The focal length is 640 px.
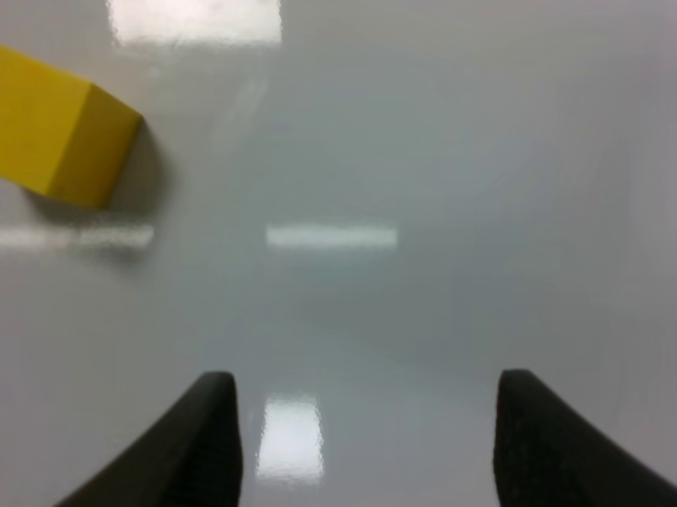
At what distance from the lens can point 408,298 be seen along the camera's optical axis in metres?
0.263

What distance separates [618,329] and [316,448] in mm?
137

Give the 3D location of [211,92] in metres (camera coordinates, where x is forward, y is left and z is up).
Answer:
(0.250, 0.050, 0.063)

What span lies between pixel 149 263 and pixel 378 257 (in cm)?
8.9

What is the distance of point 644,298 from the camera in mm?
277

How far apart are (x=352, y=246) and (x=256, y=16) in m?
0.097

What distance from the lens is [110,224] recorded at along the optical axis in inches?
9.76

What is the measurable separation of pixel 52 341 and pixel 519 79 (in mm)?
210

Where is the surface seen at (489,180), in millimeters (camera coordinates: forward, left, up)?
(266, -61, 31)

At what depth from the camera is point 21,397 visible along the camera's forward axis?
245mm

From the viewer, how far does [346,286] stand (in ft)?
0.853

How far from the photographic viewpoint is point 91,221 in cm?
24.7

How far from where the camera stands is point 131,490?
91mm

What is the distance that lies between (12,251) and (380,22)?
16.6 cm

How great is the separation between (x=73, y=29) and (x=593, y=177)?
0.213m

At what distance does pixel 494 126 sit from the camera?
264 mm

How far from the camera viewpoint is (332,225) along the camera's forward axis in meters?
0.257

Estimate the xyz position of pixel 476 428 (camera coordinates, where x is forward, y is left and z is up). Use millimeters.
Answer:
(274, -57, -74)
